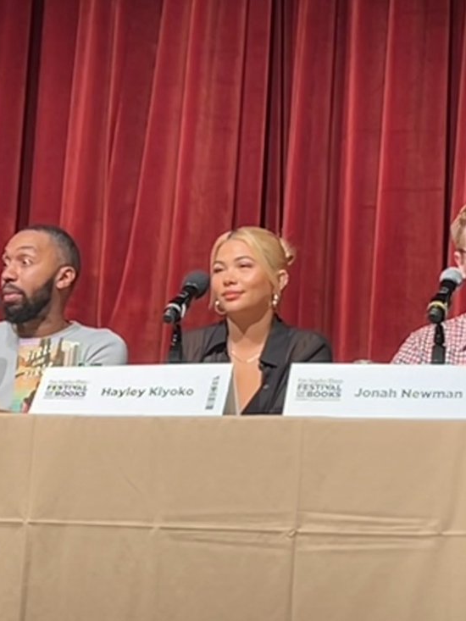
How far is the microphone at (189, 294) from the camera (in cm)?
303.5
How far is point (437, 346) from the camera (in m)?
2.785
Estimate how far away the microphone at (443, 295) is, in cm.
278.5
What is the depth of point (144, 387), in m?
2.439
